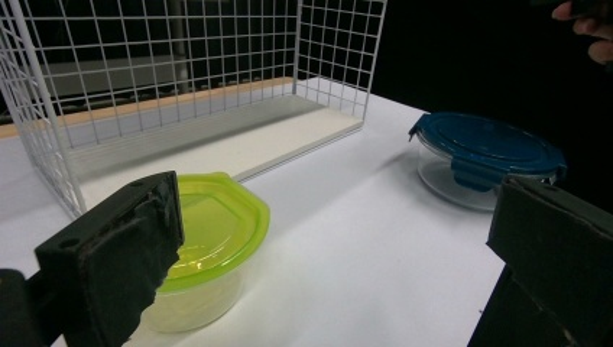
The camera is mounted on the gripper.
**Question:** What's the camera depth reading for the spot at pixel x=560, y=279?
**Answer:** I'd estimate 7 cm.

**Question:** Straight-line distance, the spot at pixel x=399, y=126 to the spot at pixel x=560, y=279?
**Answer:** roughly 49 cm

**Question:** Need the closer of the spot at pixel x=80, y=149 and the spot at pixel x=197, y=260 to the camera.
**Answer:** The spot at pixel x=197, y=260, by the look of it.

